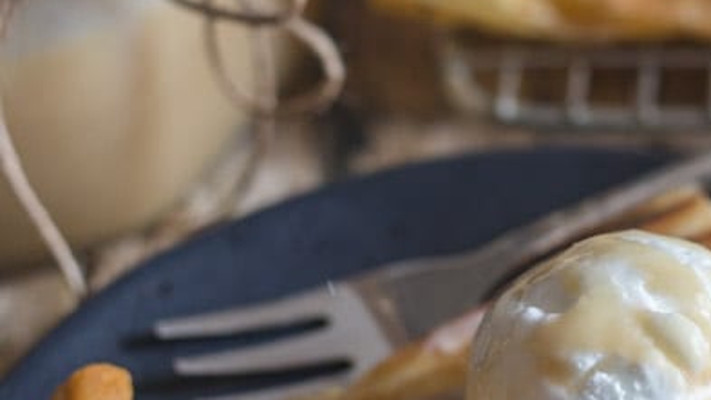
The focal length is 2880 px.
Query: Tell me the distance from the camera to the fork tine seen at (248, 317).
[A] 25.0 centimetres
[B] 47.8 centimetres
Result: [B]
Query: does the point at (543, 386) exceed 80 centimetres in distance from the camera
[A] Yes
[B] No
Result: [B]
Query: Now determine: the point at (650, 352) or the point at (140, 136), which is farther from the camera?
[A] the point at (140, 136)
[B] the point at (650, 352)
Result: [A]
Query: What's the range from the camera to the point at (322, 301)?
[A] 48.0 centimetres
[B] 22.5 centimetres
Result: [A]
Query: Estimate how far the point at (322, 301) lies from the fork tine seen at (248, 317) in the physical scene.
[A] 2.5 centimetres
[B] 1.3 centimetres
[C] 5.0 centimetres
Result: [B]
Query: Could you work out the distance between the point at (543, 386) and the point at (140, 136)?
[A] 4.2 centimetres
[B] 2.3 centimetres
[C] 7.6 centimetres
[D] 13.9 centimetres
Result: [D]
